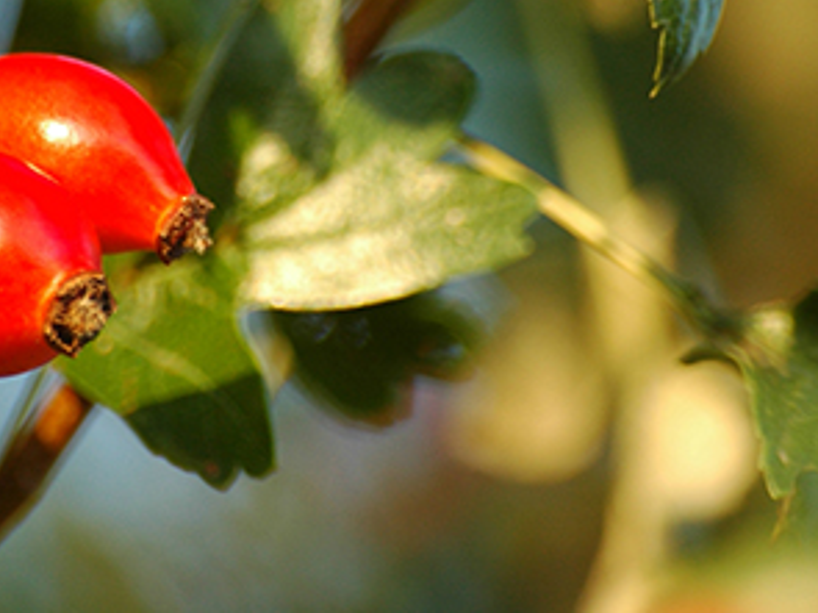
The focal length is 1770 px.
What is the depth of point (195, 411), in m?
0.13
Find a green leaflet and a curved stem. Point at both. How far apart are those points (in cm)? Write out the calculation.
Green leaflet: at (345, 165), depth: about 13.2 cm
Curved stem: at (600, 237), depth: about 14.0 cm
Offset across the image: about 2.1 cm
Depth offset = 14.0 - 13.2 = 0.8 cm
Distance = sqrt(offset across the image^2 + depth offset^2) = sqrt(2.1^2 + 0.8^2) = 2.2 cm
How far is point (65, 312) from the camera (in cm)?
10.6
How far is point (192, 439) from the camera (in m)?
0.13
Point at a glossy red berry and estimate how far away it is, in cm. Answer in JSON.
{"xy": [84, 145], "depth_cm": 11.0}
